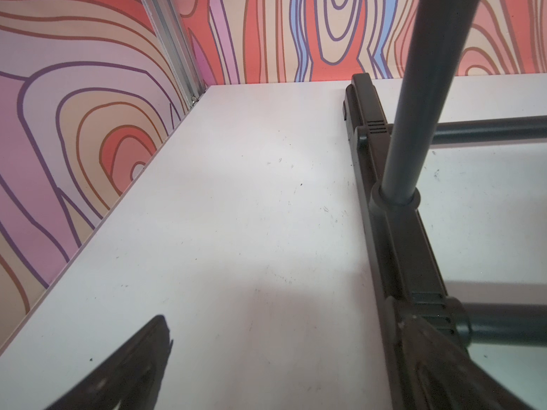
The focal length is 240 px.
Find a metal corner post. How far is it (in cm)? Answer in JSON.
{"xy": [173, 41], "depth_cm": 40.0}
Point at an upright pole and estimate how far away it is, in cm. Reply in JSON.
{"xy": [419, 96], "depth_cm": 10.9}
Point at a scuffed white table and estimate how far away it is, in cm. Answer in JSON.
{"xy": [235, 206], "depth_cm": 24.0}
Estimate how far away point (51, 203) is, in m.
0.257
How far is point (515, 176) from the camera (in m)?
0.218
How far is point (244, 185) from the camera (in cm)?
25.7
